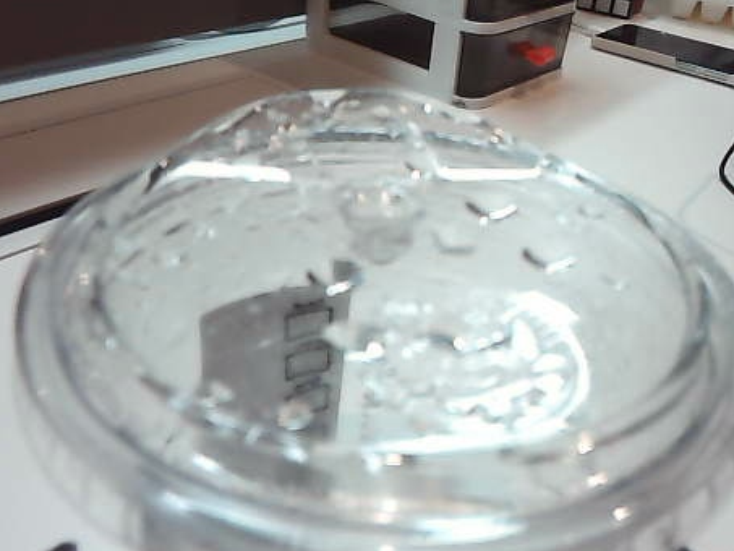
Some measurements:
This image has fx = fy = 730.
Quick one: depth of the spot at x=728, y=111, in inches? Round it. Spell it out.
twenty-one inches
Quick one: depth of the spot at x=117, y=13, in inches? Round it. Spell it out.
eighteen inches
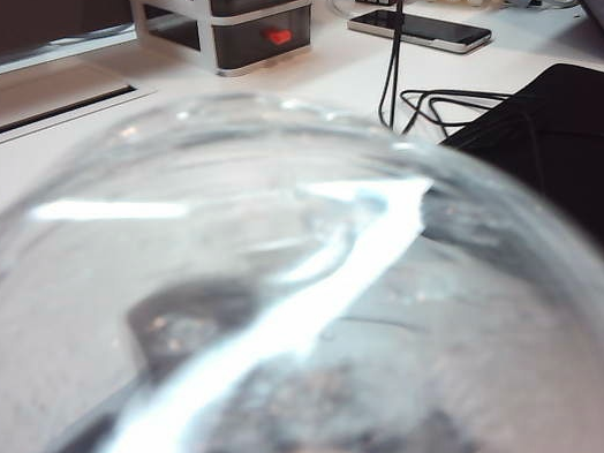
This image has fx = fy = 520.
Quick one: depth of the spot at x=247, y=389, in inches? Round it. Spell it out.
eight inches
Quick one: depth of the spot at x=417, y=363, in inches? Round it. Spell it out.
eight inches
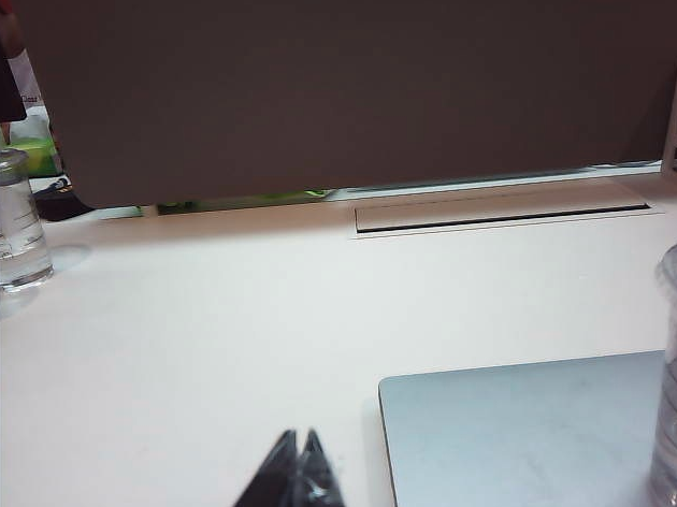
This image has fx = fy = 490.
Quick one: depth of the spot at x=407, y=489, in inches? Round it. Spell it out.
ten inches
Quick one: depth of the spot at x=361, y=280, in inches? Round it. Spell it out.
twenty inches
